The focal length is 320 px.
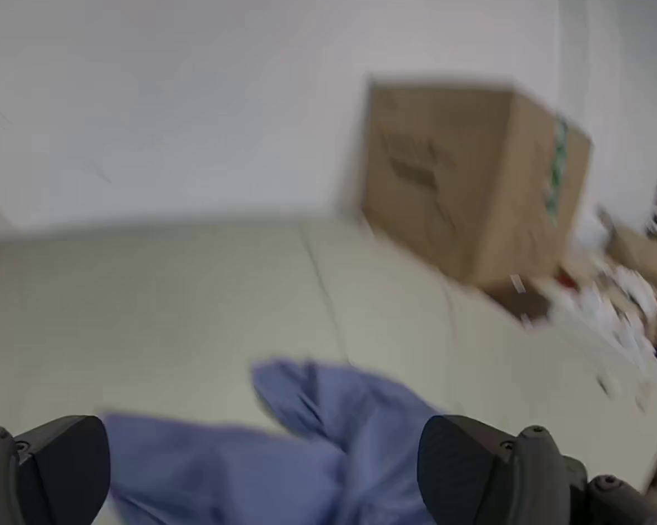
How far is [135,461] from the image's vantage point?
243mm

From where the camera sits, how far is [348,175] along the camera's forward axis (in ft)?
3.84

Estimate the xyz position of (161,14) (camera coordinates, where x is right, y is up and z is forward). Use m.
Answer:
(-0.450, 0.770, 0.668)

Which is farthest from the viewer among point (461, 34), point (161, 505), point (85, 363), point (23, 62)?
point (461, 34)

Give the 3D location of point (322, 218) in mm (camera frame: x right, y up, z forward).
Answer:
(-19, 165, 1192)

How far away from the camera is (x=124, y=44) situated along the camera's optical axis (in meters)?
0.66

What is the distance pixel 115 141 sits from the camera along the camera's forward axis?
0.78 meters

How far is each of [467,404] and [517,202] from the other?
19.61 inches

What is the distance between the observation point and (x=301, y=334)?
55.5cm

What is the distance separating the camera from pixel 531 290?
34.39 inches

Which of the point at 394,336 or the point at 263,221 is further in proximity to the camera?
the point at 263,221

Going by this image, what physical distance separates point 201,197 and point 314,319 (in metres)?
0.63

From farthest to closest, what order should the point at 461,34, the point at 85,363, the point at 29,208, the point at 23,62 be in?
the point at 461,34
the point at 29,208
the point at 23,62
the point at 85,363

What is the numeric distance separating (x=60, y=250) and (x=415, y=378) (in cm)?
99.2

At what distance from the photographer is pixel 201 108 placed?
857 millimetres

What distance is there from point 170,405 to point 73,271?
1.757 feet

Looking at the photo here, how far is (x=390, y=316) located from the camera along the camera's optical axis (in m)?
0.66

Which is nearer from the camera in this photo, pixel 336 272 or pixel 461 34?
pixel 336 272

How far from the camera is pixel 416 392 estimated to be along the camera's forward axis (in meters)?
0.46

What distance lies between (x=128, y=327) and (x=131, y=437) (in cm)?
25.6

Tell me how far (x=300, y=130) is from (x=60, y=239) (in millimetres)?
896

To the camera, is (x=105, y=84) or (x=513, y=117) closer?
(x=513, y=117)

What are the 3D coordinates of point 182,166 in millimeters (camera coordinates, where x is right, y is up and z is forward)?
(-454, 317, 907)
